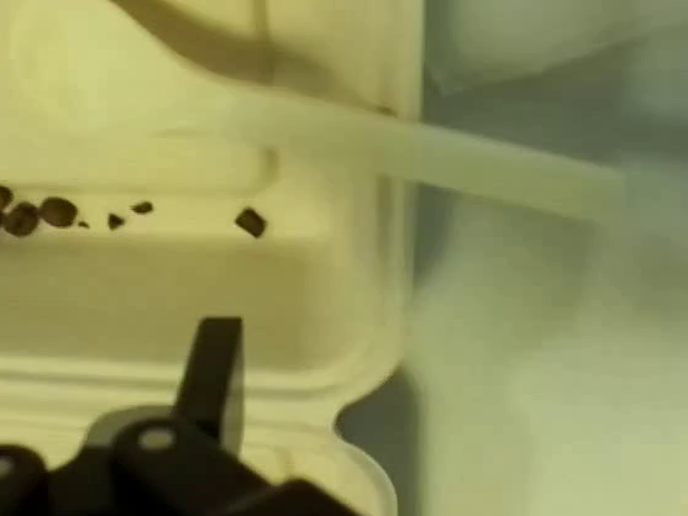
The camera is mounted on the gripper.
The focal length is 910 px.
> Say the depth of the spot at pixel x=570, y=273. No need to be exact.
It's 23 centimeters away.
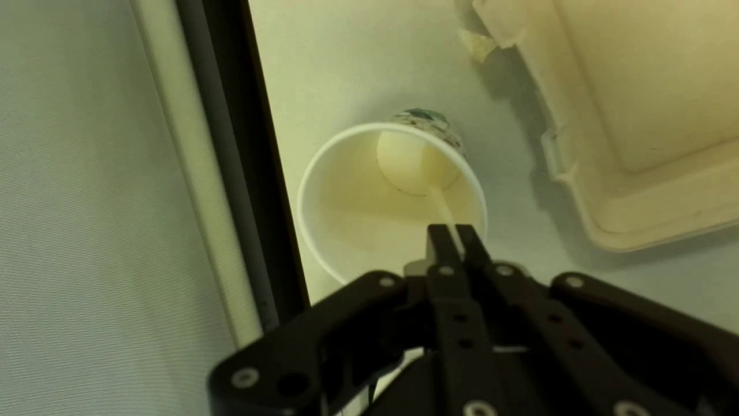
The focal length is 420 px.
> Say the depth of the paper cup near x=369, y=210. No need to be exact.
It's 26 centimeters away.
